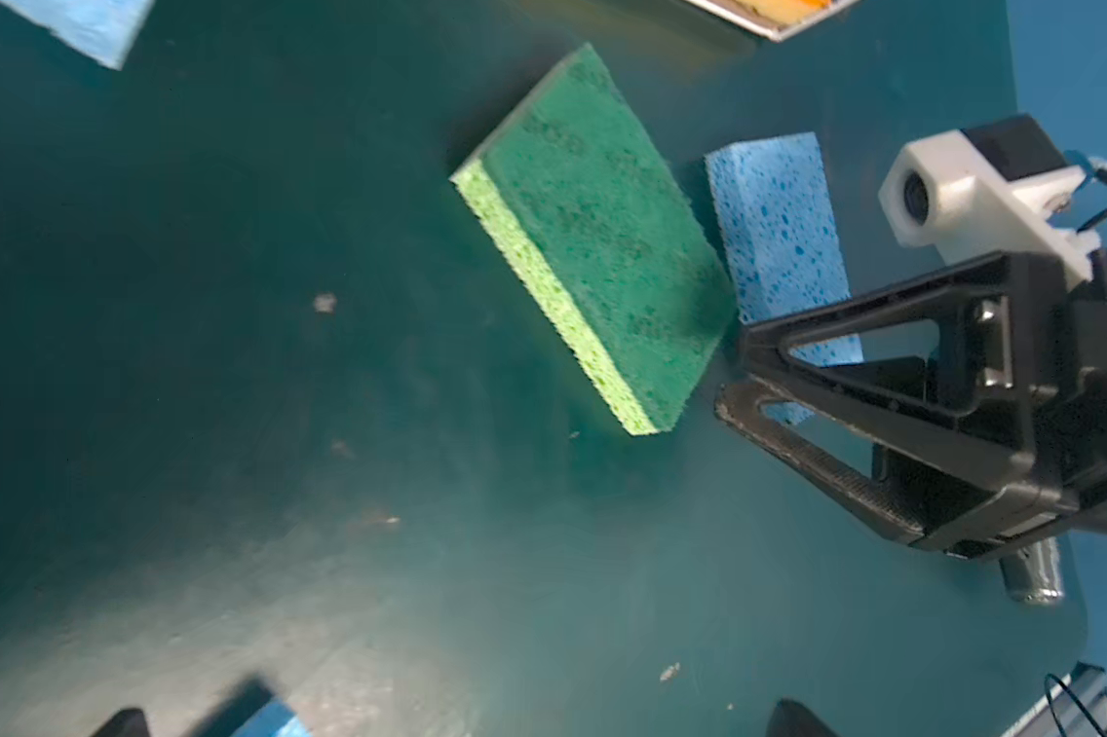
What is the true length of the green sponge at [571, 193], not its size in pixels? A rough figure will do.
Around 12 cm
